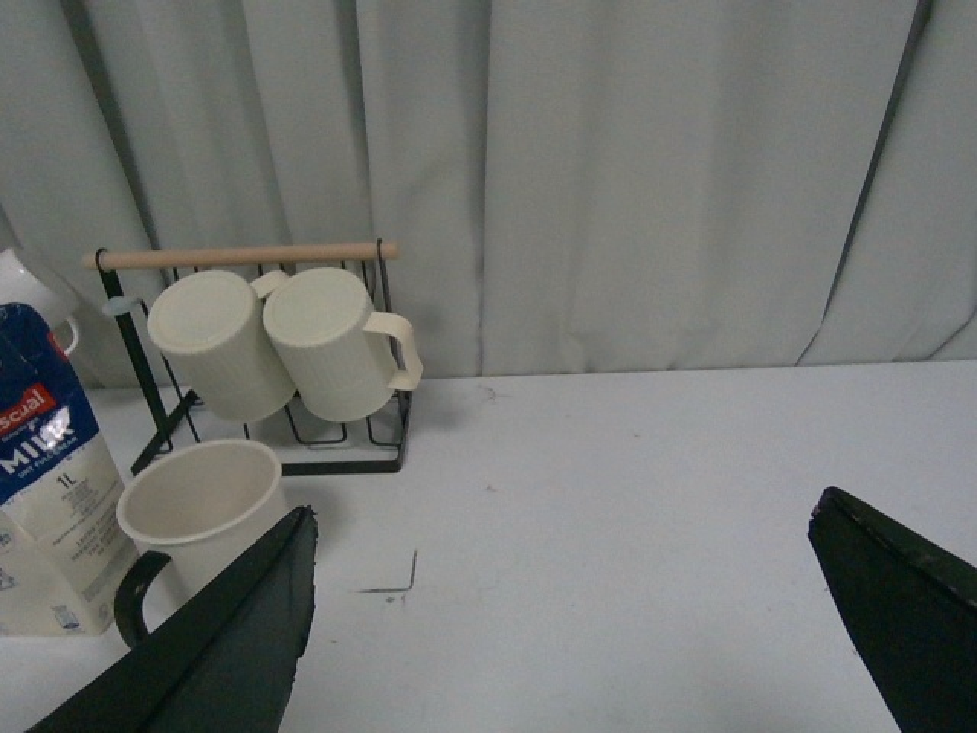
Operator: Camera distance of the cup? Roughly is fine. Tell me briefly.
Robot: From the lens, the cup is about 42 cm away.
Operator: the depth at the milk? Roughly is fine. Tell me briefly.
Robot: Measured from the camera, the milk is 34 cm away.
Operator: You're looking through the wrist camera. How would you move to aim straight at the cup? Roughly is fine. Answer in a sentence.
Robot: The planar move that aligns the end effector with the cup is 21 cm to the left and 22 cm down.
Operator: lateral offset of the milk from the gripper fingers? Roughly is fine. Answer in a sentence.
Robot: Compared with the fingertips, the milk sits off to the side by 26 cm to the left.
